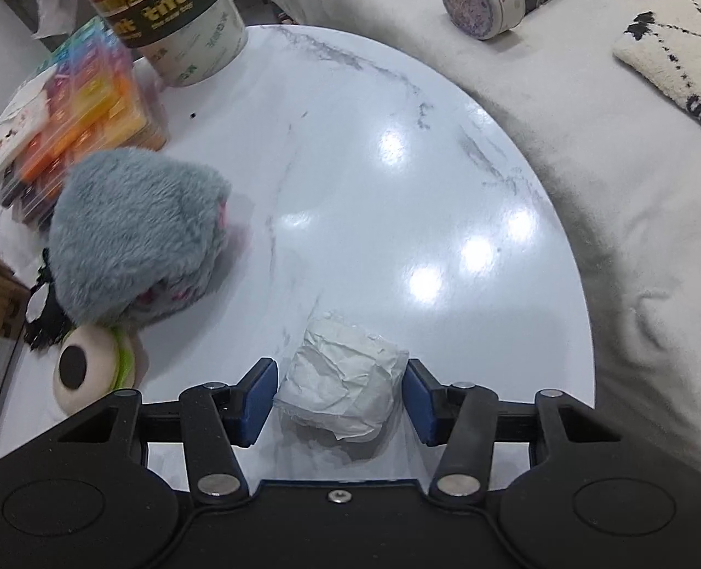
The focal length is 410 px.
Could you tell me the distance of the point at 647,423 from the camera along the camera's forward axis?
404 millimetres

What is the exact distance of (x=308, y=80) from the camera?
0.247 m

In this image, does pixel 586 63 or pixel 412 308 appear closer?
pixel 412 308

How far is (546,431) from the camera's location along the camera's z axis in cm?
7.3

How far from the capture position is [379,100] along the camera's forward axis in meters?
0.227

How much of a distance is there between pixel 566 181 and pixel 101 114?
49.1 cm

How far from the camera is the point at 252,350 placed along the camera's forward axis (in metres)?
0.190

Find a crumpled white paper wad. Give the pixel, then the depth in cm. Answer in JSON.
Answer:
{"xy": [343, 395], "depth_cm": 12.8}

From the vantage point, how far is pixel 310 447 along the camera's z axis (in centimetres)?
16.9

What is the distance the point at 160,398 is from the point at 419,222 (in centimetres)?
16.0

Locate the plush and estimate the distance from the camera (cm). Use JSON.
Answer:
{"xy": [140, 231], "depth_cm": 15.5}

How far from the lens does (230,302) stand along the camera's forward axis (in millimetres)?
202

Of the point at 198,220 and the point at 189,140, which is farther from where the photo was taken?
the point at 189,140

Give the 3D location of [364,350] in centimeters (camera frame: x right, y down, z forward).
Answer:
(0.5, 2.2, 13.4)

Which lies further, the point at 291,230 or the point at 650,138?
the point at 650,138

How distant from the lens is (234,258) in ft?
0.690

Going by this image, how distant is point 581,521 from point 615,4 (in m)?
0.892

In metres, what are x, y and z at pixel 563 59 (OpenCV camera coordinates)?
(0.341, -0.351, 0.510)

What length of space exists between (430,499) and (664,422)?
20.14 inches
